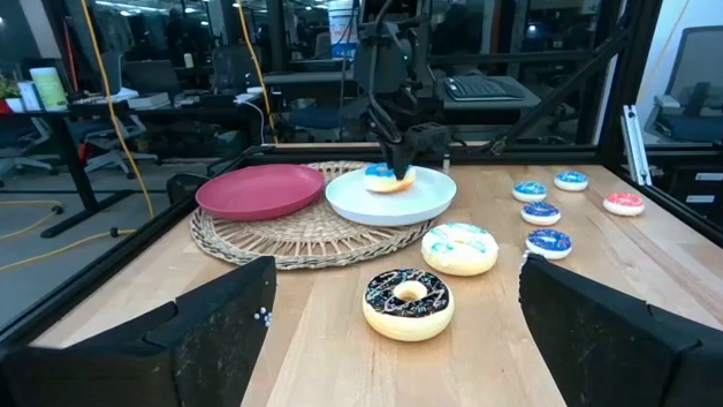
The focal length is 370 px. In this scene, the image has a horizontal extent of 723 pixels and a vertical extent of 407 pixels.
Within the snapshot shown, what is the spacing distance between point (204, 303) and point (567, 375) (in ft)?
0.267

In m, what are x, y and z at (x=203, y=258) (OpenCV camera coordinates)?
(-0.194, 0.068, 0.457)

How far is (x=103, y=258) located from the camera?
0.444 m

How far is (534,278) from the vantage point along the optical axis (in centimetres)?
9.7

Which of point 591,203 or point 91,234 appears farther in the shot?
point 91,234

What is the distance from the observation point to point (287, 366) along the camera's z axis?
0.299 m

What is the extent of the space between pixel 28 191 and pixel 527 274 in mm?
2958

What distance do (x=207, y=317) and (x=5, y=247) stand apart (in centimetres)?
218.6

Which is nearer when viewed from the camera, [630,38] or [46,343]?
[46,343]

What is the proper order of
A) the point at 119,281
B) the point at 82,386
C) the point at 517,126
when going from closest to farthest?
the point at 82,386 → the point at 119,281 → the point at 517,126

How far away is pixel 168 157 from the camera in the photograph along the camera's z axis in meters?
2.753

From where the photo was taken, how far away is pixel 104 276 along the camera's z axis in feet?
1.408

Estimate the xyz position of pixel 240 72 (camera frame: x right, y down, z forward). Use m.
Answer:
(-0.607, -0.656, 1.875)

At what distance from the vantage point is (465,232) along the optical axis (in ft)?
1.409

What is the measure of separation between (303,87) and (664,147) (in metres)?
0.828

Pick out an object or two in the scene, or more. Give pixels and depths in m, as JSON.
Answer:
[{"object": "red plate", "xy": [259, 189], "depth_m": 0.622}]

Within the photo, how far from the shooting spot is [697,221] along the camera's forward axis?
479mm

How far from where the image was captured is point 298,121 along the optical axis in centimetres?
214.5
